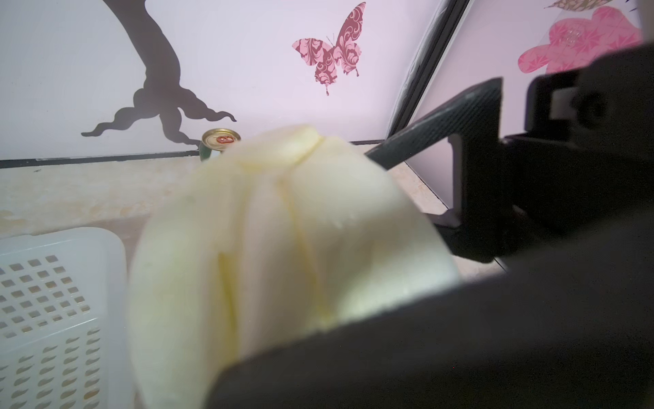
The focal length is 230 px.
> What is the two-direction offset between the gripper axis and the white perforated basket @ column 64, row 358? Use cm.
Left: 26.3 centimetres / down: 15.1 centimetres.
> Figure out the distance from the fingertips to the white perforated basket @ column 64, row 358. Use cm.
31.3 centimetres.
